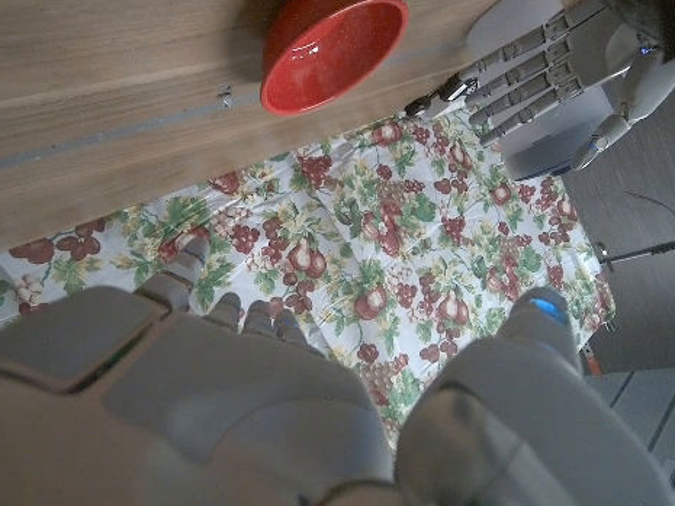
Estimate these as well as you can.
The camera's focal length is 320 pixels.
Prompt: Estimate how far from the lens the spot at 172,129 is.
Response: 411 mm

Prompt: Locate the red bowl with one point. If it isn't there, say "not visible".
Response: 331,50

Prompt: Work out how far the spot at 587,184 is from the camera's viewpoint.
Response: 1628 mm

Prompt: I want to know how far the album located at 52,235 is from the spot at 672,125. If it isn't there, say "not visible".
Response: not visible

